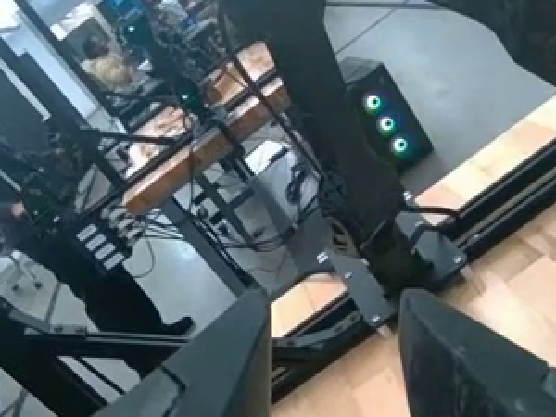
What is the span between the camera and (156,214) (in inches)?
77.82

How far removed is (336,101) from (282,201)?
2.722 meters

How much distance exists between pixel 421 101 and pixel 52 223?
2149mm

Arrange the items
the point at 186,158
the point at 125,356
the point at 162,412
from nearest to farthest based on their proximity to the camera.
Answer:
the point at 162,412 < the point at 125,356 < the point at 186,158

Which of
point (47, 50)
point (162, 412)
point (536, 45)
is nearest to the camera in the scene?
point (162, 412)

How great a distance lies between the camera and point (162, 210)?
1979 mm

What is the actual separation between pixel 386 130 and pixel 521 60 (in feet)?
8.603

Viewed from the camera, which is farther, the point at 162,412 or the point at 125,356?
the point at 125,356

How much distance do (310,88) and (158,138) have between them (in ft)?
5.722

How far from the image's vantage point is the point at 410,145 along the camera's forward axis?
2.881 meters

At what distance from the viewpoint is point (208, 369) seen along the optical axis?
0.243ft

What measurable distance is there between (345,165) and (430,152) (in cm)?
238.1

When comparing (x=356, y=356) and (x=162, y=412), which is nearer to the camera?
(x=162, y=412)

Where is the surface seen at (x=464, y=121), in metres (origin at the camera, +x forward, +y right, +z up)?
(2.873, 0.890, 0.416)

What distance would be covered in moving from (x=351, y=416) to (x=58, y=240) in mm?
1646

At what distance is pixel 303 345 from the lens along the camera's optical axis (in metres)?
0.663

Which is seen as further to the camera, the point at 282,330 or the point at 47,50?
the point at 47,50

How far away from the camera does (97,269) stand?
2.121 metres

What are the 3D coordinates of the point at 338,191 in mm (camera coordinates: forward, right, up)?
(577, 58, 16)

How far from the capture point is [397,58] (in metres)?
4.140

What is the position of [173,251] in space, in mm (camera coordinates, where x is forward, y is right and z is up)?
(3547, -614, -251)

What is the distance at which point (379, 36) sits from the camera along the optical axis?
15.792 feet

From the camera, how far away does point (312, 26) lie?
18.23 inches
